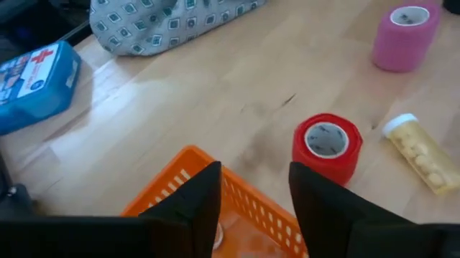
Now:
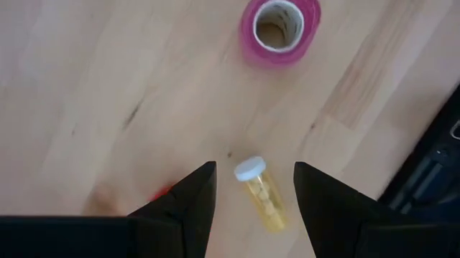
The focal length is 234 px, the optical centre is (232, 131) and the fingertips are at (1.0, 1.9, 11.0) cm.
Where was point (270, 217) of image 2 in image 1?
[429, 173]
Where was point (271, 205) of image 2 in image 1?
[428, 160]
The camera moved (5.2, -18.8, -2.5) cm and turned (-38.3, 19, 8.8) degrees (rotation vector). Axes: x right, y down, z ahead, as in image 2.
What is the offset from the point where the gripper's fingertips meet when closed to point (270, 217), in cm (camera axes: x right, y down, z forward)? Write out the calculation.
Match in image 1: (429, 173)
Lens distortion: small
With the camera's turn undone = (429, 173) rotated by (38.3, -19, -8.8) degrees = (330, -12)
Shift in y = -12 - 217 = -229 px
Pixels from centre = -12 - 131 = -143 px
Depth = (focal length * move down - pixels from centre * move ahead) / shift = (234 * (-18.8) - (-143) * (-2.5)) / (-229) = (-4399.2 - 357.5) / (-229) = -4756.7 / (-229) = 20.8 cm
Right of the camera = (x - centre x) * depth / focal length = (270 - 232) * 20.8 / 234 = 3.4 cm
Down from the camera = (y - centre y) * depth / focal length = (217 - 131) * 20.8 / 234 = 7.6 cm
Offset = (right, down, depth) - fingertips = (3.4, 7.6, 20.8) - (1.0, 1.9, 11.0) = (2.4, 5.7, 9.8) cm
Between the fingers? no
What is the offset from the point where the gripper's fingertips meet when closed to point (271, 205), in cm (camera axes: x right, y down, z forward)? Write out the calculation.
Match in image 1: (428, 160)
Lens distortion: small
With the camera's turn undone = (428, 160) rotated by (38.3, -19, -8.8) degrees = (332, -27)
Shift in y = -27 - 205 = -232 px
Pixels from centre = -27 - 131 = -158 px
Depth = (focal length * move down - pixels from centre * move ahead) / shift = (234 * (-18.8) - (-158) * (-2.5)) / (-232) = (-4399.2 - 395) / (-232) = -4794.2 / (-232) = 20.7 cm
Right of the camera = (x - centre x) * depth / focal length = (271 - 232) * 20.7 / 234 = 3.4 cm
Down from the camera = (y - centre y) * depth / focal length = (205 - 131) * 20.7 / 234 = 6.5 cm
Offset = (right, down, depth) - fingertips = (3.4, 6.5, 20.7) - (1.0, 1.9, 11.0) = (2.4, 4.6, 9.7) cm
Between the fingers? no
